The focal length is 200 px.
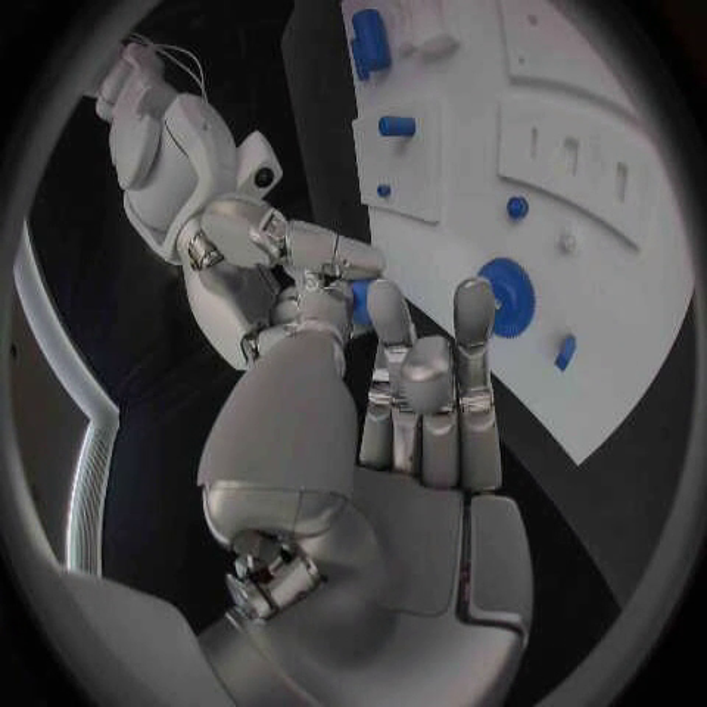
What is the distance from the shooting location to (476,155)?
0.116 metres

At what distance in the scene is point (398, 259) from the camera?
0.275 meters

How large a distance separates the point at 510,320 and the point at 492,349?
54 mm

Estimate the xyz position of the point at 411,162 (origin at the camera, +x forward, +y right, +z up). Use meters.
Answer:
(0.168, 0.057, 0.159)

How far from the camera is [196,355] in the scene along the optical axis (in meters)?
0.953

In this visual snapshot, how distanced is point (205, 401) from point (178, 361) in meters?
0.434

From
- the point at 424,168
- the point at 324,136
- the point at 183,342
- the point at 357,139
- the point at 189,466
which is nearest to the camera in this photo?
the point at 424,168

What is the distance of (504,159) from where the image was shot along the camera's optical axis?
9.7 cm

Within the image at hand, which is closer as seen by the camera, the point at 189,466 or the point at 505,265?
the point at 505,265

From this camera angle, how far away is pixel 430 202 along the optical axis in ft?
0.566

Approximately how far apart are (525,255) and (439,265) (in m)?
0.101

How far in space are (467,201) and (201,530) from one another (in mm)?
920

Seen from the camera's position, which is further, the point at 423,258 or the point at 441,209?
the point at 423,258

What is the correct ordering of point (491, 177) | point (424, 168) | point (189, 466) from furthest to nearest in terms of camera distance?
point (189, 466) → point (424, 168) → point (491, 177)

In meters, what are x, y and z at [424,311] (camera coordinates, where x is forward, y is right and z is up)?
(0.268, 0.094, 0.048)

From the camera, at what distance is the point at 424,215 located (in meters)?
0.187

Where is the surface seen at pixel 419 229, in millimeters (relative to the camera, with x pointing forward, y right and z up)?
(215, 73, 119)

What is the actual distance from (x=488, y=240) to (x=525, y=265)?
3.8 centimetres

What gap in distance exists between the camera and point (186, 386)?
0.834 m

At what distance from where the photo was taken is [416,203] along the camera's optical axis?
0.621 feet

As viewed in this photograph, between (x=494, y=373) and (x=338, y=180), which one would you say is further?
(x=338, y=180)

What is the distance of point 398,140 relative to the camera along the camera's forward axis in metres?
0.166

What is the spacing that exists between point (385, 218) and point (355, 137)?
10.4 cm
